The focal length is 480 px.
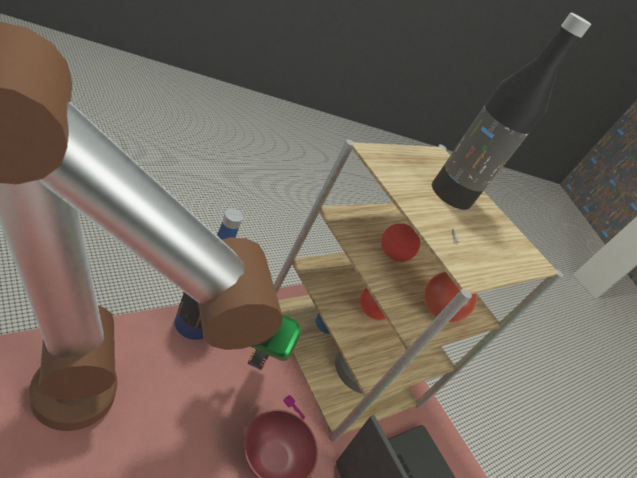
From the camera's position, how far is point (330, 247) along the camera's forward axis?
2.786m

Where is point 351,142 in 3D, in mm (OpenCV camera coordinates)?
(55, -160, 796)

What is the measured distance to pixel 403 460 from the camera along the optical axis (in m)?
0.910

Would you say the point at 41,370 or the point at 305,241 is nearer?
the point at 41,370

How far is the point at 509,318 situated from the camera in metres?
0.826

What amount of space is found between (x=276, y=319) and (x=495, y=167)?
406 millimetres

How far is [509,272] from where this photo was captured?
70.2 centimetres

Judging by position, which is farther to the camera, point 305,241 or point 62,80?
point 305,241

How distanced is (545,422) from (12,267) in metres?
2.582

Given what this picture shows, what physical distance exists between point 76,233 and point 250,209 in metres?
2.234

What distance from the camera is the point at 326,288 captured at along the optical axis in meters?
0.953

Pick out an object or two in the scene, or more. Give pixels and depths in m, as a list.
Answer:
- bowl [280, 446]: 0.847 m
- bottle [505, 121]: 0.678 m

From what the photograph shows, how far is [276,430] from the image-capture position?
2.812ft

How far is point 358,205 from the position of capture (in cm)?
93.7

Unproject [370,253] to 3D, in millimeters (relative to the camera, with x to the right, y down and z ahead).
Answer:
(92, 26, 847)

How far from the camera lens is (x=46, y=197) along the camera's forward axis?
45.5cm

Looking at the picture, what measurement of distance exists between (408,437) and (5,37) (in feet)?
2.942

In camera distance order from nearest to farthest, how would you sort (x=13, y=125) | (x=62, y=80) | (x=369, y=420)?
(x=13, y=125) → (x=62, y=80) → (x=369, y=420)
